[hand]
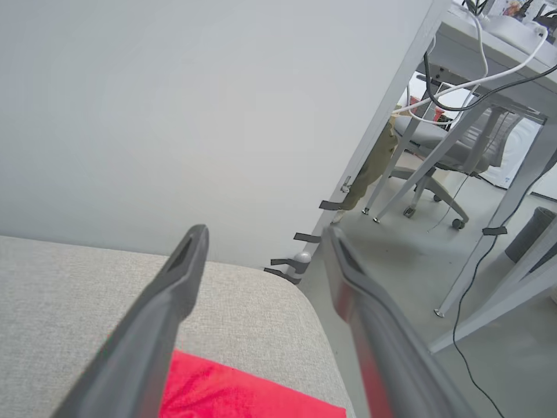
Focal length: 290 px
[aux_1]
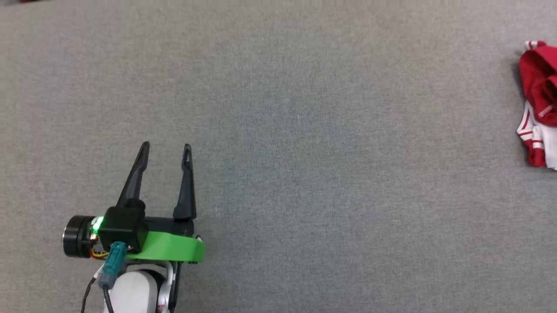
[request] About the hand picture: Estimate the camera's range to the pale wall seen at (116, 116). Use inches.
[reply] 16.9 inches
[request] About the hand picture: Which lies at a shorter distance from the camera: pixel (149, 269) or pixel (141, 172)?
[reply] pixel (149, 269)
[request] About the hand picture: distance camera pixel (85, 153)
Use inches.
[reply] 17.7 inches
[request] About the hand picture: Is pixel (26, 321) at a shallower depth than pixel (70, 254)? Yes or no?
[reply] yes
